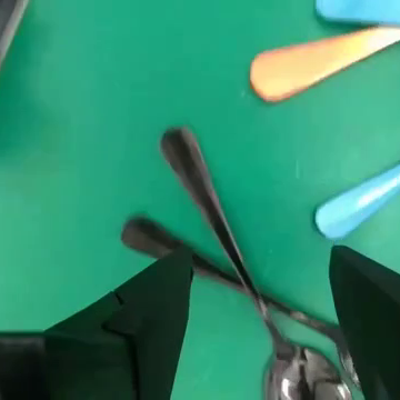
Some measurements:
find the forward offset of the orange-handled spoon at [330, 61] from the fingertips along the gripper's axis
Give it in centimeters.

8.6

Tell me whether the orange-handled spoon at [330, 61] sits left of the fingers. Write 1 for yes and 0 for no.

0

